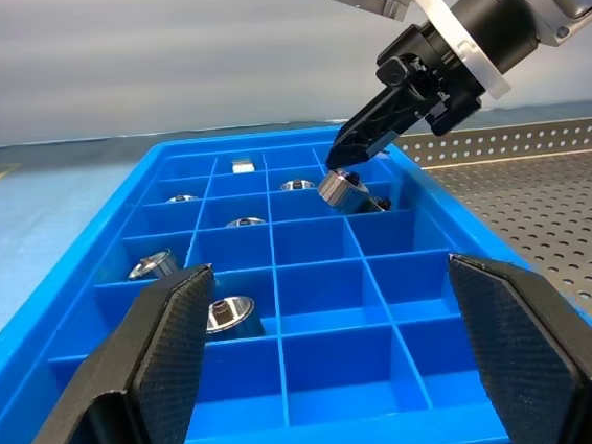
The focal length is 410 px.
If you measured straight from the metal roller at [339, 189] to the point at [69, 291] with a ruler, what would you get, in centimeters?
around 17.2 centimeters
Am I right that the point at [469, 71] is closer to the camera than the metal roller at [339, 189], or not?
yep
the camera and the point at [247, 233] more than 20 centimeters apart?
yep
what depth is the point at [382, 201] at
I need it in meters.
around 0.315 meters
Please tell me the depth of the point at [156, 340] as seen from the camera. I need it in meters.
around 0.070 meters
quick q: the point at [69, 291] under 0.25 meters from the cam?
yep
